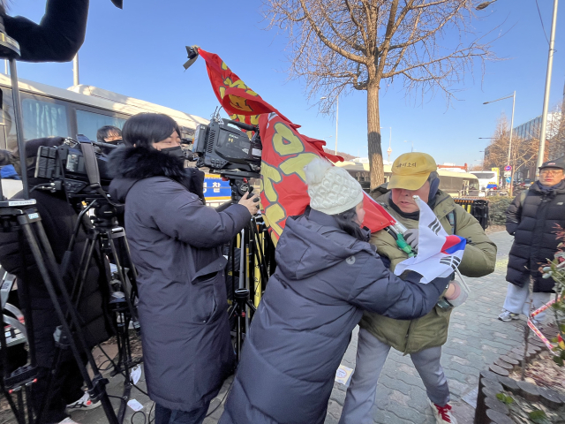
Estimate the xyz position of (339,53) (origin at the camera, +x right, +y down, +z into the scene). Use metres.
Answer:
(1.22, -3.41, 6.58)

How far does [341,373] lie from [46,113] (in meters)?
6.23

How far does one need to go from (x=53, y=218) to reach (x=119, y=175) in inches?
32.5

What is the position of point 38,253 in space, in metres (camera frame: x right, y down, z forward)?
(-1.09, 0.18, 1.36)

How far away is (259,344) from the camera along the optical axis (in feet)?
4.82

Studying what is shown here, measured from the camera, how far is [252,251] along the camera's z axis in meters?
2.61

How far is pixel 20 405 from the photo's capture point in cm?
141

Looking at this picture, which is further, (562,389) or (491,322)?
(491,322)

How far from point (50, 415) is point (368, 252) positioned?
2.32 m

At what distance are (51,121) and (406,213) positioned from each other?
6.24 meters

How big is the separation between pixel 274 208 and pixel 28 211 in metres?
1.25

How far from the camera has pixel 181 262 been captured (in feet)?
5.16

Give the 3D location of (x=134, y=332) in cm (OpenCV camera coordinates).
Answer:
(-176, 144, 365)

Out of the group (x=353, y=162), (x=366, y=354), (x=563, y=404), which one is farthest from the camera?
(x=353, y=162)

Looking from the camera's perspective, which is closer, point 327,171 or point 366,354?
point 327,171

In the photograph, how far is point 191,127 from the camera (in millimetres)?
8719

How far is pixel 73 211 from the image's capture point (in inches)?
83.7

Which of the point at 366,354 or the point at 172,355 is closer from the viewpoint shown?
the point at 172,355

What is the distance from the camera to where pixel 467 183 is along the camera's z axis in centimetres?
2942

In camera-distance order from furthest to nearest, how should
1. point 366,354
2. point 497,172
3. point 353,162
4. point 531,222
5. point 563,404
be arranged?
point 497,172 > point 353,162 > point 531,222 > point 366,354 > point 563,404

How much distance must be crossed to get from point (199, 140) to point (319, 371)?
1.41 meters

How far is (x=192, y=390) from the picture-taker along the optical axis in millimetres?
1570

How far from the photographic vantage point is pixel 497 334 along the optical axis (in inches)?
141
